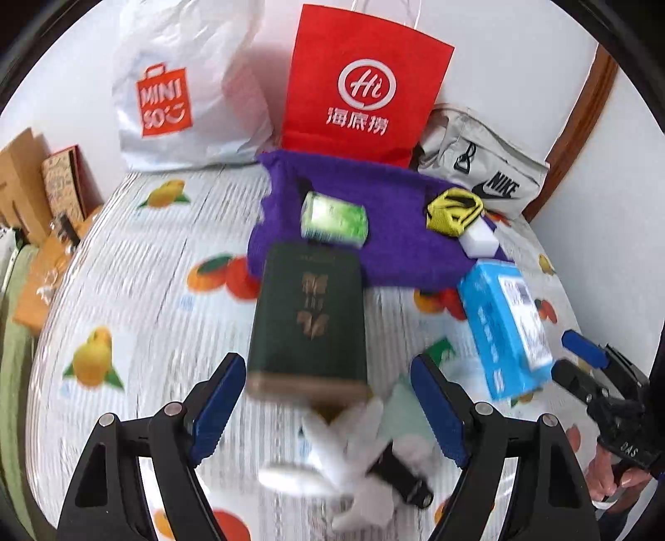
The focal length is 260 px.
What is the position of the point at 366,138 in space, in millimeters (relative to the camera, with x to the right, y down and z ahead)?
(63, -245, 362)

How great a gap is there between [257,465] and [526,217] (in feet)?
2.953

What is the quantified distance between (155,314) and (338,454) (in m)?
0.204

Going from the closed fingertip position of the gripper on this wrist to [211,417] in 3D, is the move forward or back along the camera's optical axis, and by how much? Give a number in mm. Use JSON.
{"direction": "back", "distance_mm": 57}

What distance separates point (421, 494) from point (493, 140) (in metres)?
0.544

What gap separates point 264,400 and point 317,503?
0.321 feet

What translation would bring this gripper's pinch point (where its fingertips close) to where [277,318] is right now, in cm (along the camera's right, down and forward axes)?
(-3.3, -1.5, 3.6)

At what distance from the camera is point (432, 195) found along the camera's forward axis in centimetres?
39.2

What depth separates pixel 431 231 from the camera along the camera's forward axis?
35.2 centimetres

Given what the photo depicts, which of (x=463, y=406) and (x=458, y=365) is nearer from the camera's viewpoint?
(x=463, y=406)

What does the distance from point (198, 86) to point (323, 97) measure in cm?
18.4

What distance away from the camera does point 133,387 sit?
162 millimetres

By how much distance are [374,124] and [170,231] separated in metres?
0.335

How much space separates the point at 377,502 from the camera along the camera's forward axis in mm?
137

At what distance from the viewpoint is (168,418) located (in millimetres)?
63

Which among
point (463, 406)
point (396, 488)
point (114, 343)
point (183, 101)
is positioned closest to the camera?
point (463, 406)

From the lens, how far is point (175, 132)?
246 mm

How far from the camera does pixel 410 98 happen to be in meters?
0.296

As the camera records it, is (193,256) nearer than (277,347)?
No

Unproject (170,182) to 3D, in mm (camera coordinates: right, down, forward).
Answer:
(-236, -158, 304)

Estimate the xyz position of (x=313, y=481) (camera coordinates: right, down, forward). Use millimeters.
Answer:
(-11, 150, 159)

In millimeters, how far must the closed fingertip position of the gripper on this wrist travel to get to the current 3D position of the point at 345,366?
33

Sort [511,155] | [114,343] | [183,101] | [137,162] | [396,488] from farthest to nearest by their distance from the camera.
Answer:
[511,155] > [137,162] > [183,101] > [114,343] > [396,488]

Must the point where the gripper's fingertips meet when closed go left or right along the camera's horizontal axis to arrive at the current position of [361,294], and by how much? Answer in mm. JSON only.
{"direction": "right", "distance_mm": 25}

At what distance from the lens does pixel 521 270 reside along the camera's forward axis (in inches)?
14.94

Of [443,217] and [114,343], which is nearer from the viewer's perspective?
[114,343]

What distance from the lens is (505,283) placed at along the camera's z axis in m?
0.245
